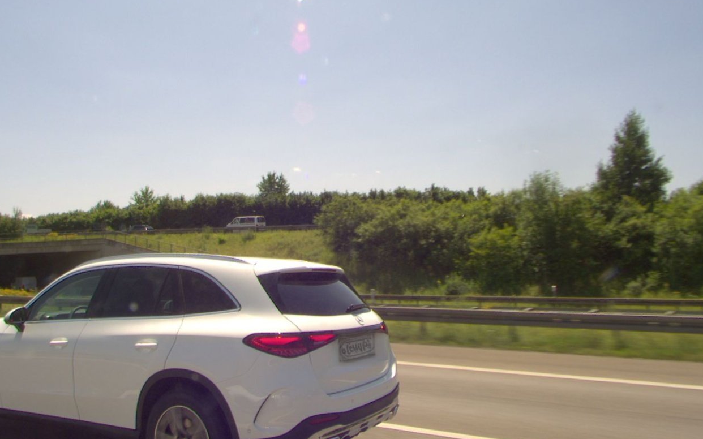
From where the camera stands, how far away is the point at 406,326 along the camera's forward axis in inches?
124

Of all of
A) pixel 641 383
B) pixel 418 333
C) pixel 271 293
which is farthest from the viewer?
pixel 641 383

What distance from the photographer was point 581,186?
35267 mm

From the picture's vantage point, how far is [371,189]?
66.1m

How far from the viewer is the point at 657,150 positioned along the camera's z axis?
1405 inches

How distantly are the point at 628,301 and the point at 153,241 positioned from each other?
148 ft

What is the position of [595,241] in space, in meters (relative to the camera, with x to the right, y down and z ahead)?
(13.06, 1.19, 31.27)

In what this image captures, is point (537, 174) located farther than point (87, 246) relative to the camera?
No

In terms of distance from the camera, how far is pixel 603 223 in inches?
1345

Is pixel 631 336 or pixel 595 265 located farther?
pixel 595 265

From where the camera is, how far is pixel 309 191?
69900 mm

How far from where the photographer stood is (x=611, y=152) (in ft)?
119

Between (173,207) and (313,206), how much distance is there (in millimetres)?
22026

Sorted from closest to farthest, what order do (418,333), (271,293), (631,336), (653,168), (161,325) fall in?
(418,333), (271,293), (161,325), (631,336), (653,168)

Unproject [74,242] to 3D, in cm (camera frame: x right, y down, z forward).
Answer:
(-3184, 250, 6158)

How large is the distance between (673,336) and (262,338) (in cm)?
1067

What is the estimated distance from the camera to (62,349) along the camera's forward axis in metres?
4.16

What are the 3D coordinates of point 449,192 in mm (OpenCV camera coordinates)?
(10274, -2656, 60603)

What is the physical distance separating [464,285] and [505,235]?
12.6 ft

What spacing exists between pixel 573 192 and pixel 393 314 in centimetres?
3152

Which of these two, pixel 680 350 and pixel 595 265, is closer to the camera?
pixel 680 350

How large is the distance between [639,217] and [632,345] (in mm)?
23666

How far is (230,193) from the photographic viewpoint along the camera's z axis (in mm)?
73926
